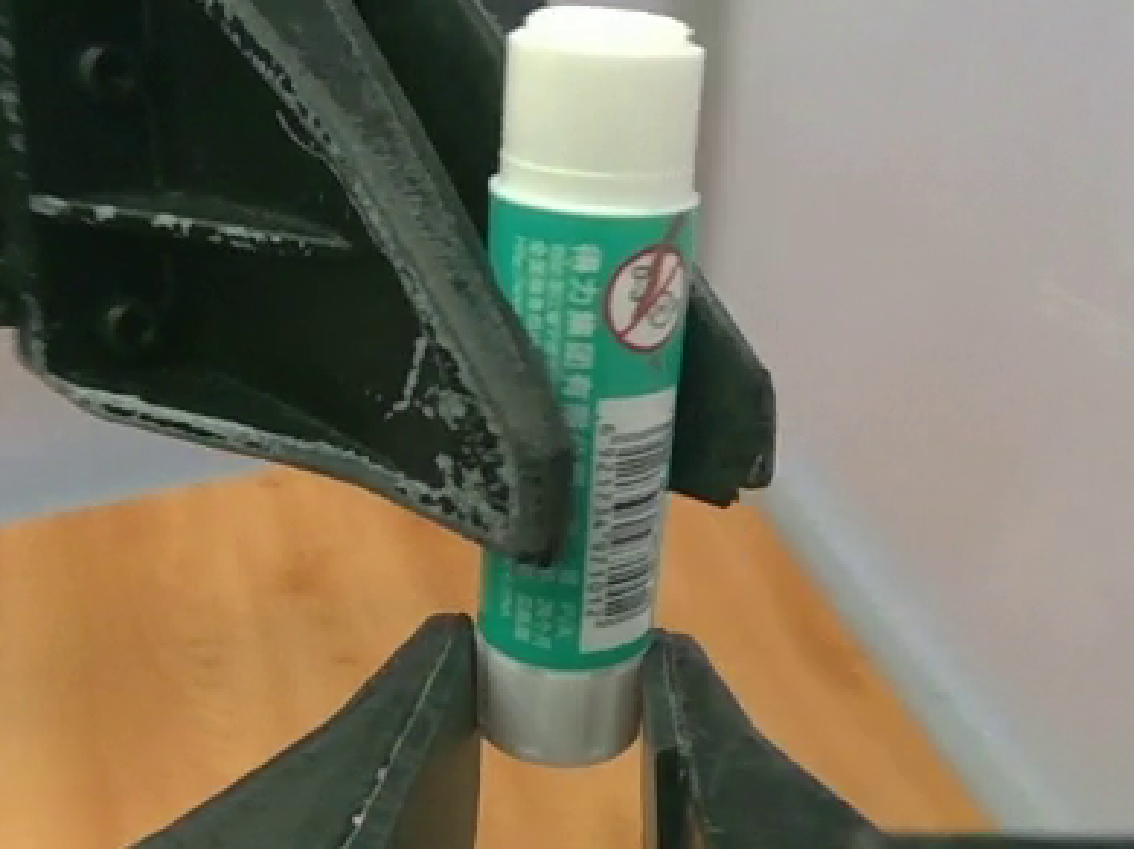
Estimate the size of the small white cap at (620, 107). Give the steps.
Real size ~ 1.7 cm
Edges: (503, 99), (700, 114)
Size in pixels = sqrt((700 - 503)**2 + (114 - 99)**2) = 198 px
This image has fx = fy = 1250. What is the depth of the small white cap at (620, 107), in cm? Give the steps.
Distance = focal length * real size / size in pixels = 1250 * 1.7 / 198 = 10.7 cm
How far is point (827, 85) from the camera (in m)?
0.671
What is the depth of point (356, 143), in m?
0.118
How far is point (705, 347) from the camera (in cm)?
12.6
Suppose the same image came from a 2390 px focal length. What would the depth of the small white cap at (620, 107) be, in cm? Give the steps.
Distance = focal length * real size / size in pixels = 2390 * 1.7 / 198 = 20.5 cm
